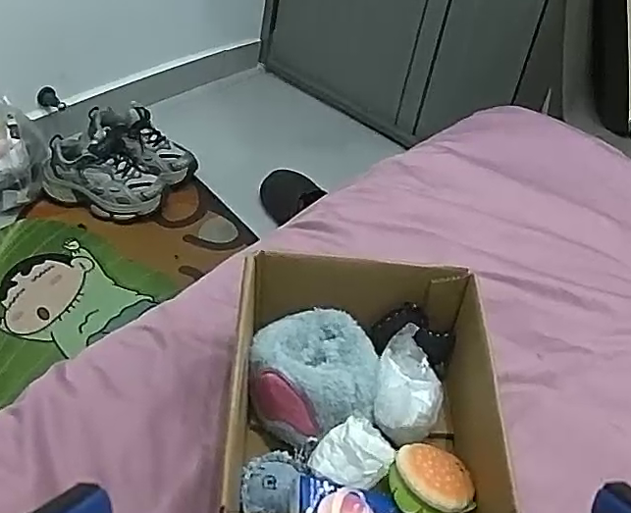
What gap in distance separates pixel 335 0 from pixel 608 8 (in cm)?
88.9

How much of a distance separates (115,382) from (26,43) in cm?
108.6

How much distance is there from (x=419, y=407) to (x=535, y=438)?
11.9 cm

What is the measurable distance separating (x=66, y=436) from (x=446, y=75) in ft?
4.331

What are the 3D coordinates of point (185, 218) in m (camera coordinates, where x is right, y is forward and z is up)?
(-0.245, 1.376, 0.074)

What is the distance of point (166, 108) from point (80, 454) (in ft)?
4.433

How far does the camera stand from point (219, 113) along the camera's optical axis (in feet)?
5.594

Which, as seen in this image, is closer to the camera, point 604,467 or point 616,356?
point 604,467

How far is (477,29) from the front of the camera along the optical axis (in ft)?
4.848

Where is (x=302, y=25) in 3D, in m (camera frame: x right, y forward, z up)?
(-0.036, 1.793, 0.584)

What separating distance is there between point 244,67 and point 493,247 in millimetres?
1350

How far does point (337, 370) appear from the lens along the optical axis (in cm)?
44.8

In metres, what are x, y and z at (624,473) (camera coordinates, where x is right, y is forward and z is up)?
(0.226, 0.486, -0.156)

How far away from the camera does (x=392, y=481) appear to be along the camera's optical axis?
1.403 feet

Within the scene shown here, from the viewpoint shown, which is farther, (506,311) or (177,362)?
(506,311)

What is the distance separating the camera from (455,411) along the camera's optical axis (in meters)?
0.491

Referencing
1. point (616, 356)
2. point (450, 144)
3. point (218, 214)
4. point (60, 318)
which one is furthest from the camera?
point (218, 214)

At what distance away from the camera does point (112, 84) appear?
5.167 ft

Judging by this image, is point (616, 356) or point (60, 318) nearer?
point (616, 356)

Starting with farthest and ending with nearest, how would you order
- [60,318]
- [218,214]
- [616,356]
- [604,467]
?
[218,214]
[60,318]
[616,356]
[604,467]

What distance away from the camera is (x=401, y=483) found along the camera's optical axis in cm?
42.3

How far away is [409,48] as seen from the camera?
160.9 centimetres

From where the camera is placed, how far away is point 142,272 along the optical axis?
1243 millimetres
